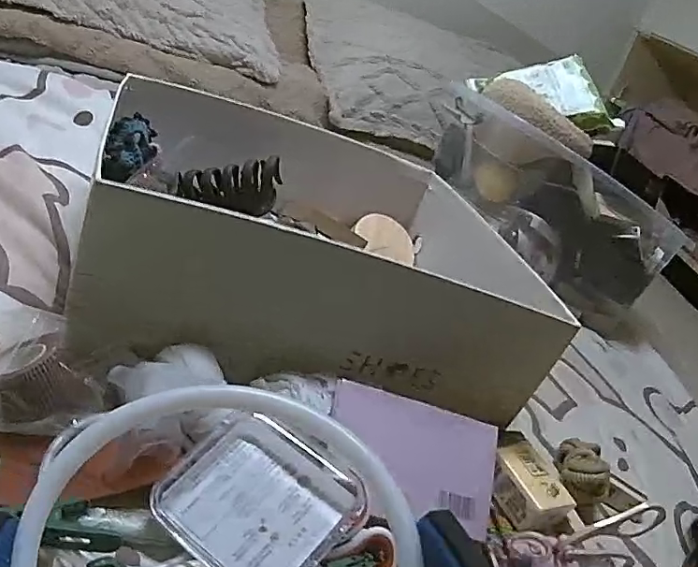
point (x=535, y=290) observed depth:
0.41 meters
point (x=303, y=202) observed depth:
0.55 meters
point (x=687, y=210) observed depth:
1.46 meters
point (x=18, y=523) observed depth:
0.09 meters
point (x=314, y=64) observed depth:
1.10 meters
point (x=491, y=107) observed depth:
0.68 meters
